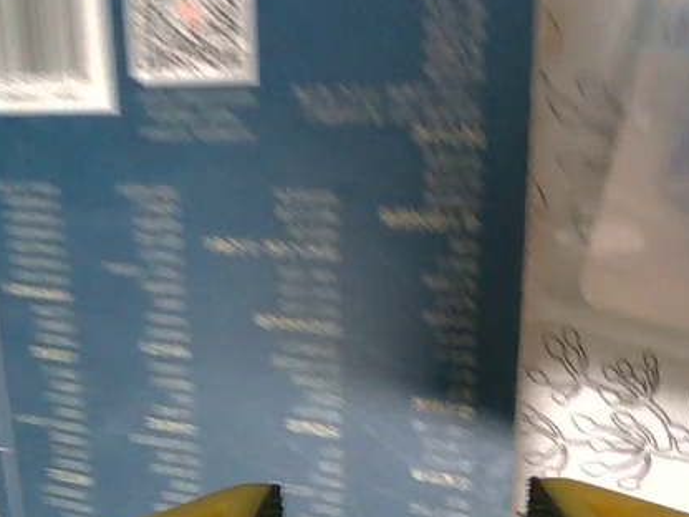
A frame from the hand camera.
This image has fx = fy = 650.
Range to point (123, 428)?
approximately 14.2 centimetres
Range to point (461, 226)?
approximately 10.5 centimetres
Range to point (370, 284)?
approximately 11.3 centimetres
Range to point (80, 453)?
approximately 14.9 centimetres
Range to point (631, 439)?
approximately 11.2 centimetres
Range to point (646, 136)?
approximately 10.1 centimetres
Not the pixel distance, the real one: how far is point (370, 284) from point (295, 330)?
approximately 1.8 centimetres
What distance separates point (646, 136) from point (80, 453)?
approximately 13.4 centimetres
